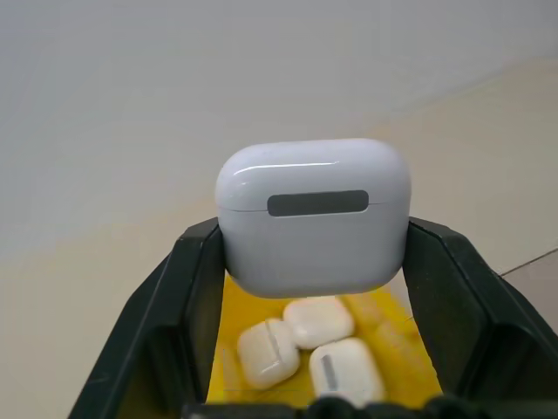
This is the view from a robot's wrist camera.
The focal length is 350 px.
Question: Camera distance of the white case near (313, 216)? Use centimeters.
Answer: It's 8.2 centimeters away.

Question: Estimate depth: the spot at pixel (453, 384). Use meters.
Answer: Somewhere near 0.068 meters.

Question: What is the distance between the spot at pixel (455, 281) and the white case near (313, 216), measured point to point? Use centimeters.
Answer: Just about 3.3 centimeters.

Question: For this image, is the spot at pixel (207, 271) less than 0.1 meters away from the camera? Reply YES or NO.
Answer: YES

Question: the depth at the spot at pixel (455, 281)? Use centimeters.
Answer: About 6.7 centimeters.

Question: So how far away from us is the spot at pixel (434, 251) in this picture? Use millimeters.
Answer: It's roughly 76 millimeters from the lens.

